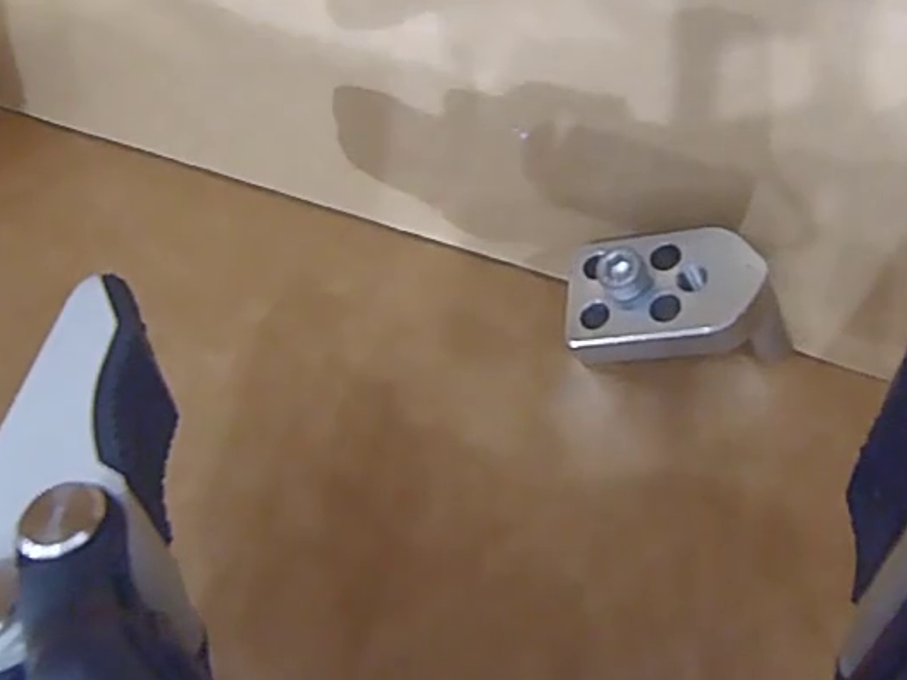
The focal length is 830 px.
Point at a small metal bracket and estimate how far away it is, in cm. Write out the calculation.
Pixel: (666, 290)
Edges: (567, 297), (774, 292)
Span in the image = √((774 − 567)² + (297 − 292)²) = 207 px
Physical span ≈ 4.3 cm
Depth = focal length × physical span ÷ span in the image = 830 × 4.3 ÷ 207 = 17.2 cm
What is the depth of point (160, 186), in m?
0.191
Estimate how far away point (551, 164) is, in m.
0.173
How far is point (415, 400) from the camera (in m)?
0.166
